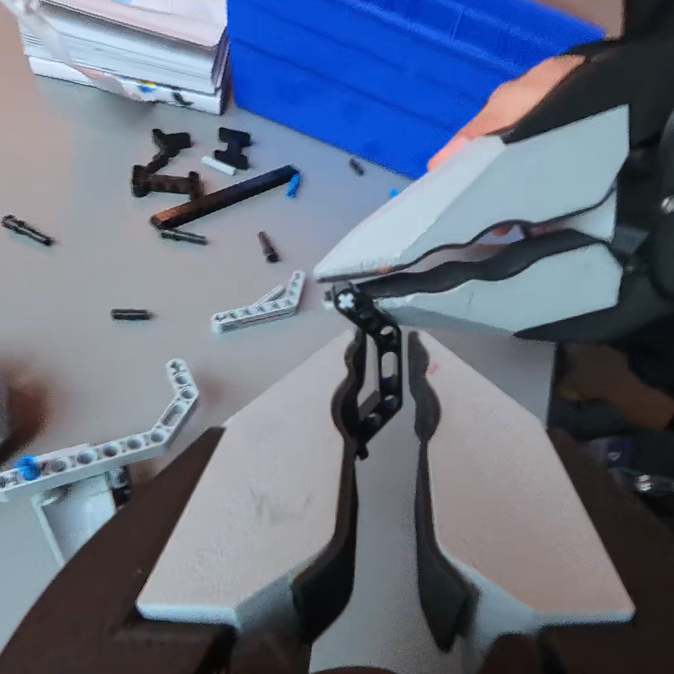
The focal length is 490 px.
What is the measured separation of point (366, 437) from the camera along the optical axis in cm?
13.7

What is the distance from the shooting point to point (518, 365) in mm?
293

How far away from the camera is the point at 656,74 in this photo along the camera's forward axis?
0.456 feet

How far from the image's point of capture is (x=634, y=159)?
0.152m

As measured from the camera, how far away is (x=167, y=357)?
24.9cm

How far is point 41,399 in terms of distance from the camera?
0.730ft

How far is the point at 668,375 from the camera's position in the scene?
0.322 metres

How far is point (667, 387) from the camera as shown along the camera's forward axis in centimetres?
33.1

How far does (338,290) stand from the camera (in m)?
0.139

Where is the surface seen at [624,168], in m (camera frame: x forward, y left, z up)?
(0.156, -0.095, 0.053)
